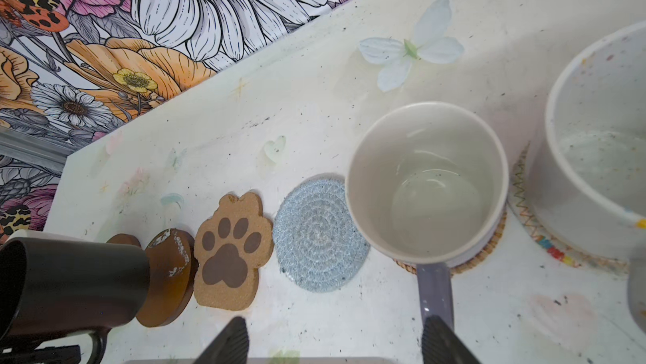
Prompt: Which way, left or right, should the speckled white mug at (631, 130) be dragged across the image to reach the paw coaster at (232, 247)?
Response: Left

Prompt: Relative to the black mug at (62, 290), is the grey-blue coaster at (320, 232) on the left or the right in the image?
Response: Right

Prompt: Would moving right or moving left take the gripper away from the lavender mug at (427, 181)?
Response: Left

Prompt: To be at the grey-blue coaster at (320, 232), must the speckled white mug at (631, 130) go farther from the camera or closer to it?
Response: Farther

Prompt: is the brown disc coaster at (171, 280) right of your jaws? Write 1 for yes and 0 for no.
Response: 0

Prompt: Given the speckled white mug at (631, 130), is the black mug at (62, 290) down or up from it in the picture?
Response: Down

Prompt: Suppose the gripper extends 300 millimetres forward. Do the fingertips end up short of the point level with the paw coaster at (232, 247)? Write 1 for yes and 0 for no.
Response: 0

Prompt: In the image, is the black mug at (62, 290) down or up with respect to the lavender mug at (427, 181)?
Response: Down

